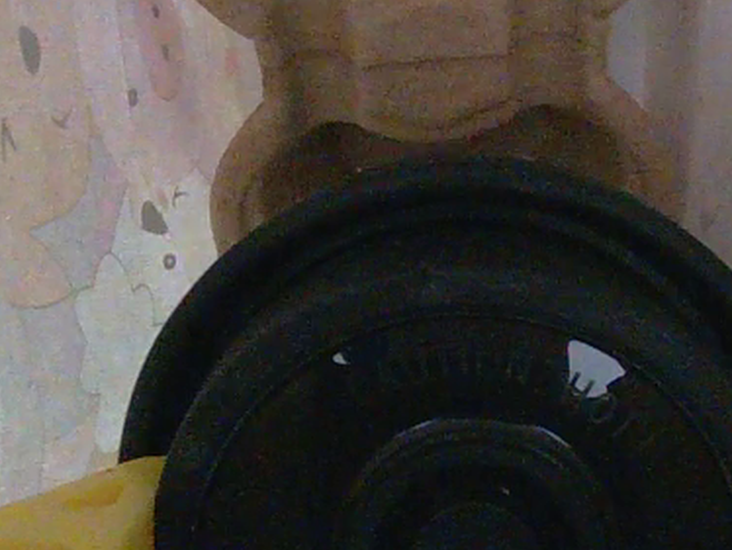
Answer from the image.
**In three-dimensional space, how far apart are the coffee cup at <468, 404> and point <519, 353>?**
0.7 centimeters

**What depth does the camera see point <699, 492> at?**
7.5 centimeters

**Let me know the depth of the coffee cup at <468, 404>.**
7.6 centimeters

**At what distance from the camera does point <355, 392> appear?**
7.7 centimeters

